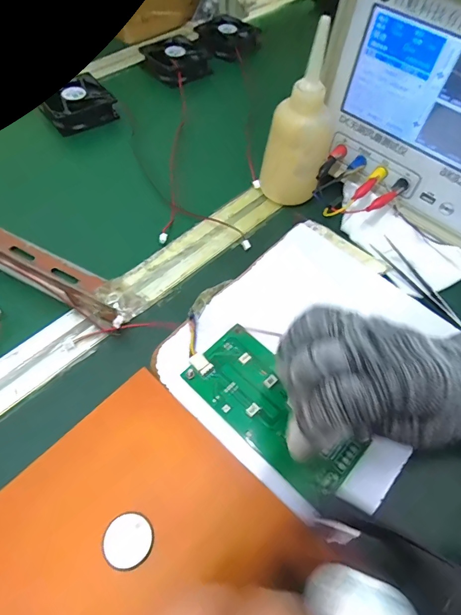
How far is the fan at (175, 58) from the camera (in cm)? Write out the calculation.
Edge pixels: (143, 68), (205, 50)
True size: about 9.4 cm
Size in pixels = sqrt((205 - 143)^2 + (68 - 50)^2) = 65 px
Focal length: about 380 px
Distance from the camera = focal length * true size / size in pixels = 380 * 9.4 / 65 = 55.0 cm
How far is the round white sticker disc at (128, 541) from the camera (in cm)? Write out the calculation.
Edge pixels: (128, 511), (128, 571)
True size: about 3.6 cm
Size in pixels = 571 - 511 = 60 px
Distance from the camera = focal length * true size / size in pixels = 380 * 3.6 / 60 = 22.8 cm
